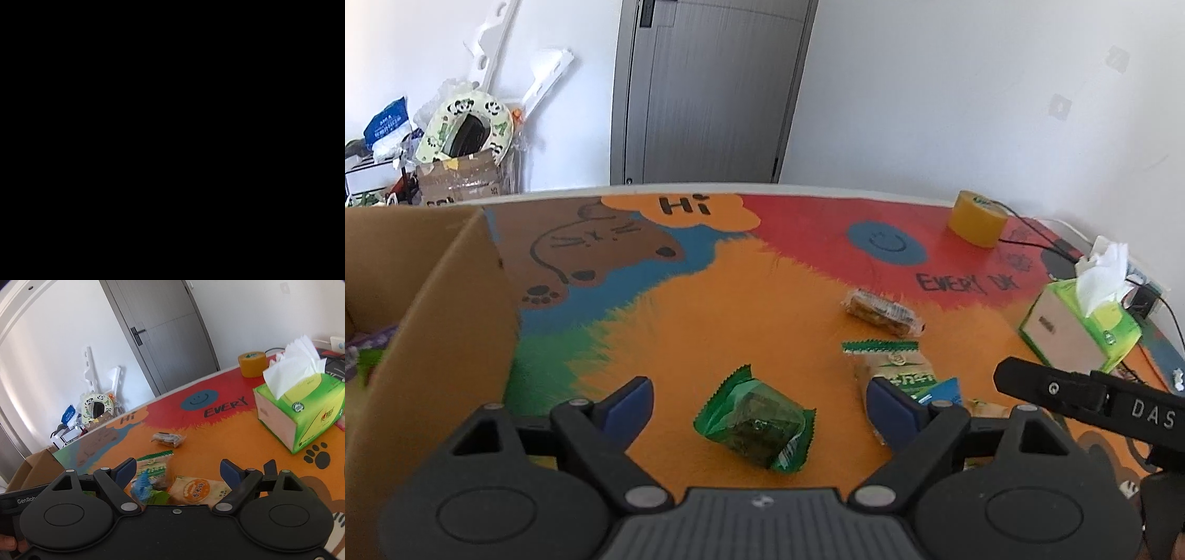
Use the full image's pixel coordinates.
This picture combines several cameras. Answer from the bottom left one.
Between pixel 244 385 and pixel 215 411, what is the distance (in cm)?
11.5

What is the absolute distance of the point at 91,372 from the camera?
61.28 inches

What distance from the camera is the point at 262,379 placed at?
339mm

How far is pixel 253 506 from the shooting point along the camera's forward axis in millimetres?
54

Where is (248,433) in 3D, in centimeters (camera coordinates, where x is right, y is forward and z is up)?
(10.8, 22.8, -1.7)

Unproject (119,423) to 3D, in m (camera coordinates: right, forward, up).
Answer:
(-0.171, 0.452, -0.005)

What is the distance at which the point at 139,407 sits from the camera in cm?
48.7

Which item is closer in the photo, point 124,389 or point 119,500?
point 119,500

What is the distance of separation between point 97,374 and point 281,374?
1883 millimetres

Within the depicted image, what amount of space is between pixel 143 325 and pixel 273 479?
1.822m

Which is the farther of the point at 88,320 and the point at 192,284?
the point at 88,320

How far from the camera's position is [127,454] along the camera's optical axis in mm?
309

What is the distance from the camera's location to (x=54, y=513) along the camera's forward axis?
1.60 inches

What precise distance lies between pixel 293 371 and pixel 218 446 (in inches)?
5.96

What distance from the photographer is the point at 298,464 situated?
0.486 ft

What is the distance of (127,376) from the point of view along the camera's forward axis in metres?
1.736

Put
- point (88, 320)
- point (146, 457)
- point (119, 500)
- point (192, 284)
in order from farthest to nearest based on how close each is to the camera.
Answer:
point (88, 320) → point (192, 284) → point (146, 457) → point (119, 500)
